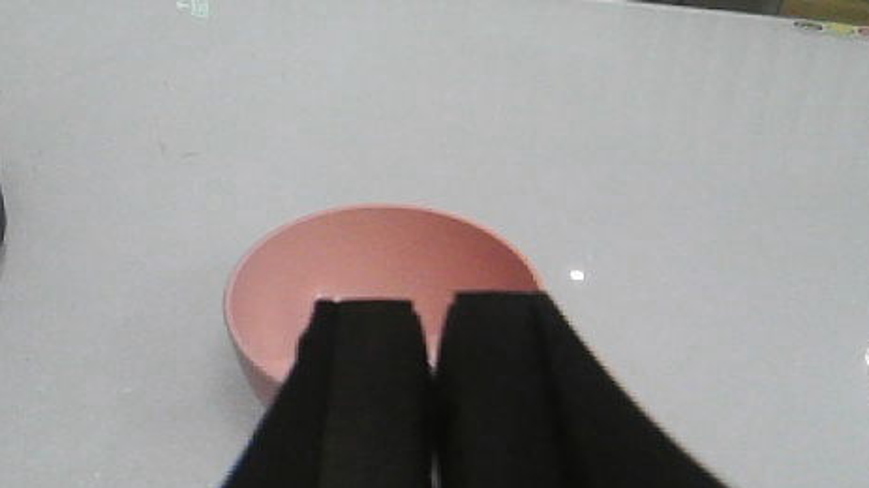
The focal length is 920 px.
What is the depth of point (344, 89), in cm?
70.3
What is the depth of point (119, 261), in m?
0.498
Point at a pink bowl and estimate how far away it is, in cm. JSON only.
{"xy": [419, 256], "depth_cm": 44.2}
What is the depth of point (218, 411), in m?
0.407
